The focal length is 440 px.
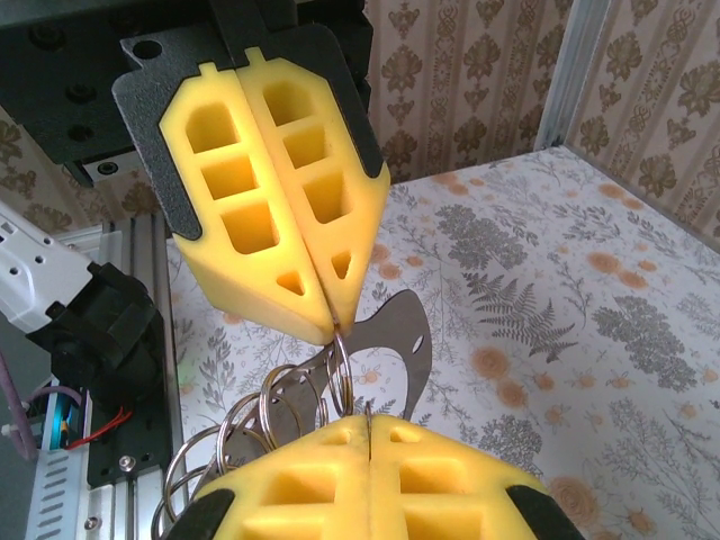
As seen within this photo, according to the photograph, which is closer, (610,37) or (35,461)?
(35,461)

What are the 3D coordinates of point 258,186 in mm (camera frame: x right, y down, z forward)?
(-24, -19, 100)

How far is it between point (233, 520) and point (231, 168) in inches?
2.75

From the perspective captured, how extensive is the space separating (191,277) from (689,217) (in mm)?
734

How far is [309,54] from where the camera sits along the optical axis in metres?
0.105

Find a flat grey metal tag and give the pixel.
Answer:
(412,338)

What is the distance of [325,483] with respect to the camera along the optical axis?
0.234ft

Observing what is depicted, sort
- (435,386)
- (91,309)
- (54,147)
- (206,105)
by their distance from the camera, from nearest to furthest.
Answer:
(206,105) → (54,147) → (91,309) → (435,386)

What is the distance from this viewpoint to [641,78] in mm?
676

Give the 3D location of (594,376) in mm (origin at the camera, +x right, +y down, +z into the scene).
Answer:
(245, 113, 461)

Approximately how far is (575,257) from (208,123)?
1.931ft

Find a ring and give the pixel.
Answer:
(343,370)

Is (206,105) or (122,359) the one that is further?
(122,359)

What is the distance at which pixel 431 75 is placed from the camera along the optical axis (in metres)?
0.703

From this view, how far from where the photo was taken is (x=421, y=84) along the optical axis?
0.707 m

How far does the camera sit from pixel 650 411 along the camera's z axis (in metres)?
0.430

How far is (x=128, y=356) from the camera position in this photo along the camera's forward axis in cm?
38.6

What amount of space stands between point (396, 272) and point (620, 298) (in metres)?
0.278

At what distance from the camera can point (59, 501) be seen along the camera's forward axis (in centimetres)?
38.4
